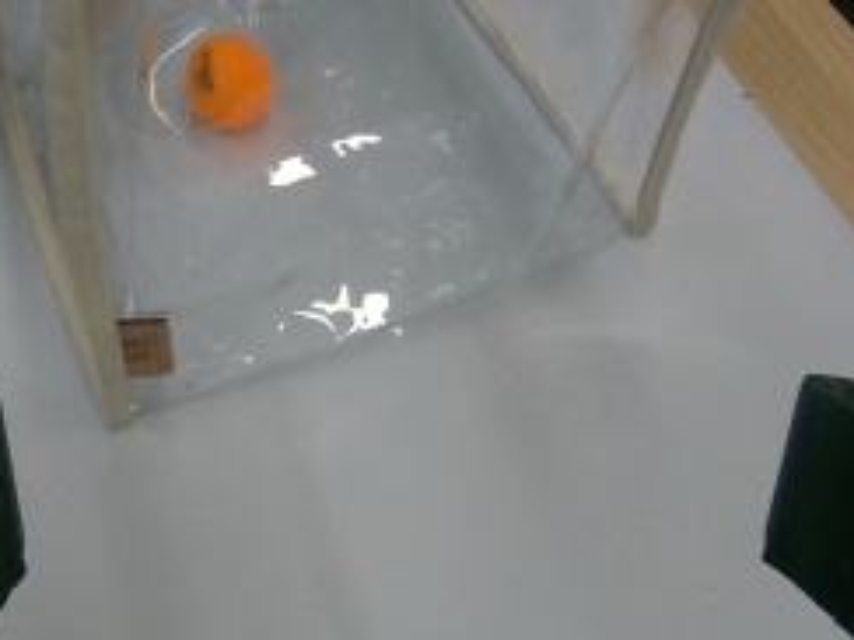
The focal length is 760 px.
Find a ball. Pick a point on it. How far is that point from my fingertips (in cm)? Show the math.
Where the fingertips would meet: at (398, 463), depth ≈ 11.2 cm
Ball: at (229, 82), depth ≈ 35.0 cm
Ahead = object depth - fingertip depth = 35.0 - 11.2 = 23.8 cm
Right of the fingertips ≈ -5.9 cm
Down from the fingertips ≈ -16.2 cm
Straight-line distance = √(ahead² + right² + down²) = √(23.8² + (-5.9)² + (-16.2)²) = 29.4 cm
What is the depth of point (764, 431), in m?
0.30
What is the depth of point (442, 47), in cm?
38.2
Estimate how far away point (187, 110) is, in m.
0.37
